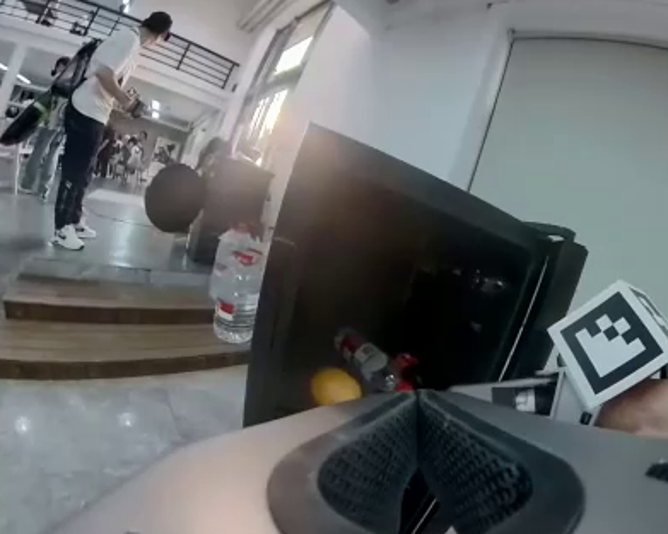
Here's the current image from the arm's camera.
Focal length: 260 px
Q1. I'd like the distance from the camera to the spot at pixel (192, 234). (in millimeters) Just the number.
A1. 2420

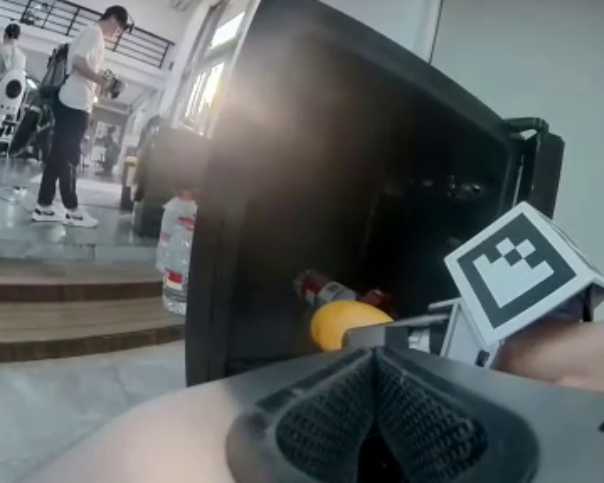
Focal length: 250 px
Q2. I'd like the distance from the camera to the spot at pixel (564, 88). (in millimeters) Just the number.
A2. 770

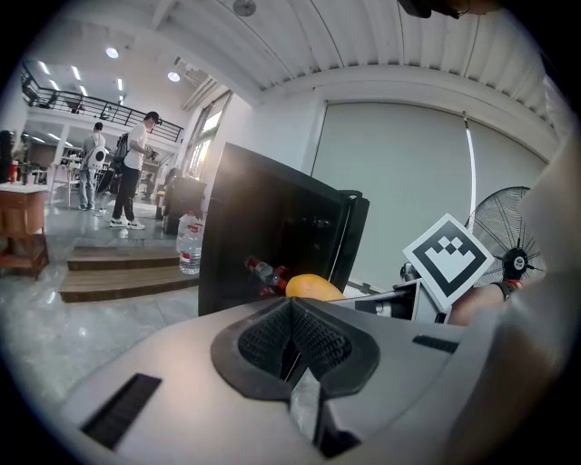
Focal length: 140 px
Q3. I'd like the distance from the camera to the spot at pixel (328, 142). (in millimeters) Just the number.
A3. 1581

